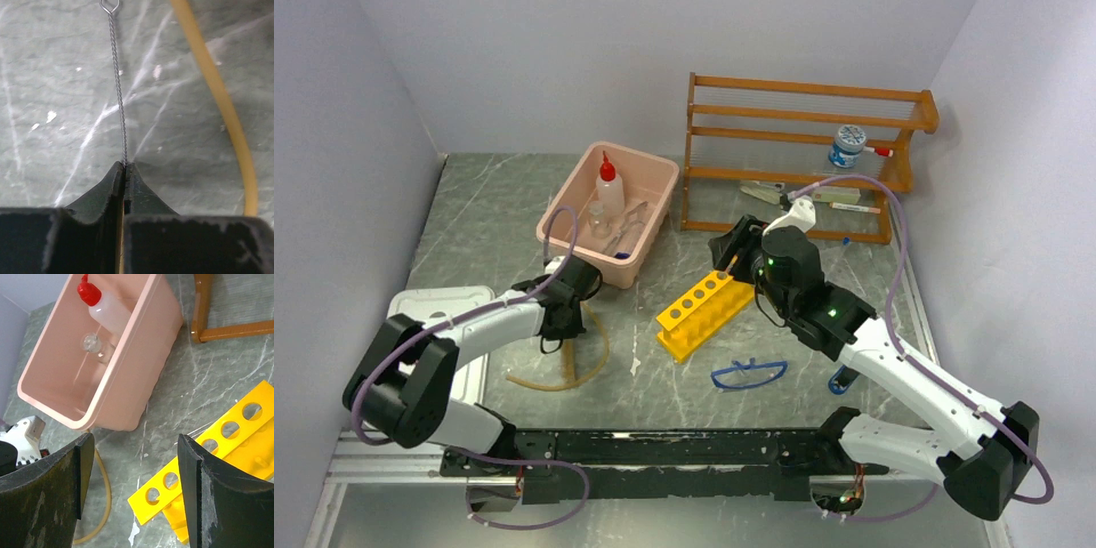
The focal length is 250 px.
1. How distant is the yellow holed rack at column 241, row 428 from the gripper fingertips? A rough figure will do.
roughly 17 cm
